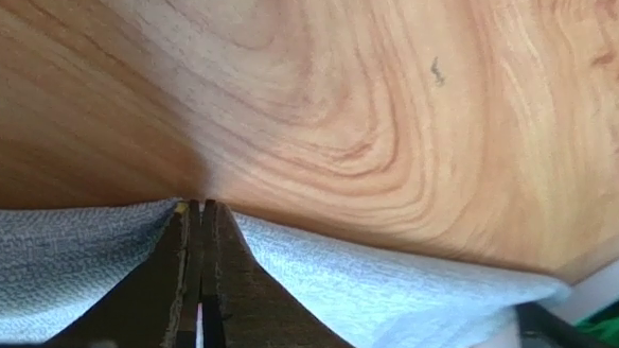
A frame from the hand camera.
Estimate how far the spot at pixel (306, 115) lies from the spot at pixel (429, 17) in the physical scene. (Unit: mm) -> about 31mm
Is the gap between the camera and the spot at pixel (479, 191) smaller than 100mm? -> no
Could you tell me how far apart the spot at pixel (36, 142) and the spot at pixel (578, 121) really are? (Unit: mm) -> about 180mm
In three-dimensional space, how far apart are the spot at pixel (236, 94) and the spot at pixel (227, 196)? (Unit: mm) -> about 37mm
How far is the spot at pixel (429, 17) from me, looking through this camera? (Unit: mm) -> about 136mm
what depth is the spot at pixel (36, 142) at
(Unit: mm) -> about 107mm
